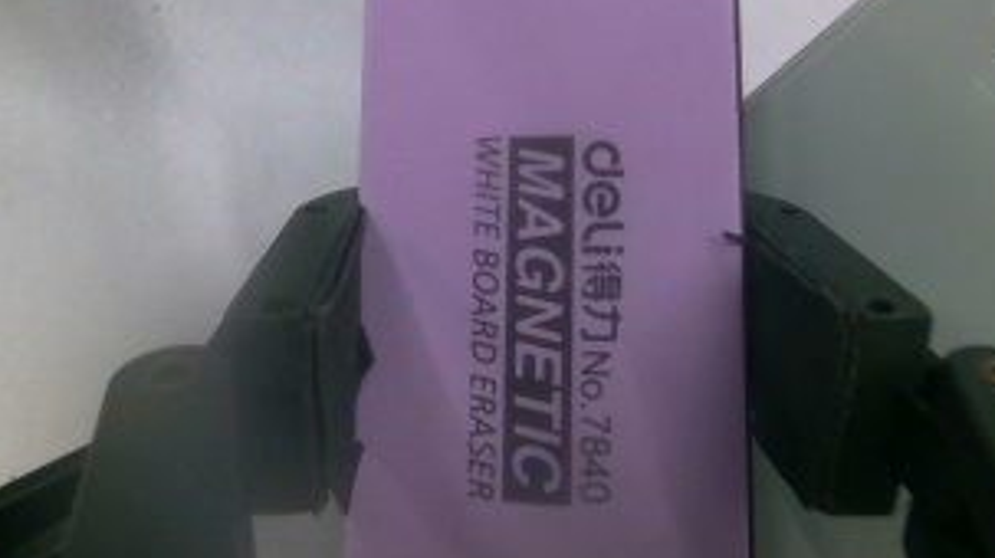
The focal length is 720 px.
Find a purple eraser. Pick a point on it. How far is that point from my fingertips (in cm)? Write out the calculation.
Where the fingertips would meet: pixel (534, 241), depth ≈ 11.2 cm
Purple eraser: pixel (553, 395), depth ≈ 7.7 cm
Ahead = object depth - fingertip depth = 7.7 - 11.2 = -3.5 cm
Right of the fingertips ≈ -0.1 cm
Down from the fingertips ≈ 1.5 cm
Straight-line distance = √(ahead² + right² + down²) = √((-3.5)² + (-0.1)² + 1.5²) = 3.8 cm
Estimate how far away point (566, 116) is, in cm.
8.2
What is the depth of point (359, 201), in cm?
8.7
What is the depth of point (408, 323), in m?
0.082
